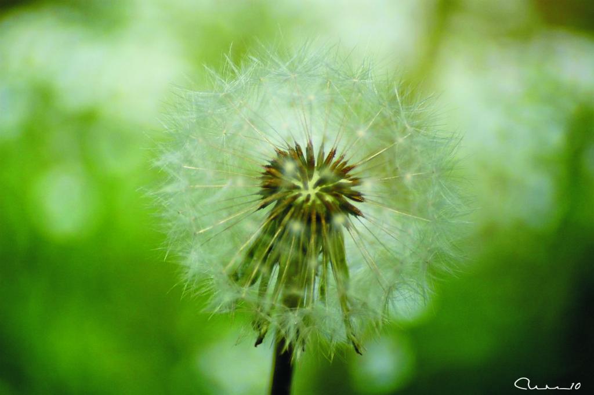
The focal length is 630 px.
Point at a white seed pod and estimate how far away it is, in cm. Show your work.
Pixel: (308, 195)
Opposite edges: (173, 114), (446, 266)
Size in the image = √((446 − 173)² + (266 − 114)²) = 312 px
Physical size ≈ 4.4 cm
Distance from the camera = focal length × physical size / size in the image = 630 × 4.4 / 312 = 8.9 cm
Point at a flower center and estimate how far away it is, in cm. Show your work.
Pixel: (311, 182)
Opposite edges: (263, 173), (362, 195)
Size in the image = √((362 − 263)² + (195 − 173)²) = 101 px
Physical size ≈ 1.4 cm
Distance from the camera = focal length × physical size / size in the image = 630 × 1.4 / 101 = 8.7 cm
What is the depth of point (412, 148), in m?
0.089
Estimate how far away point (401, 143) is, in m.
0.089
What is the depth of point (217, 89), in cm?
9.4
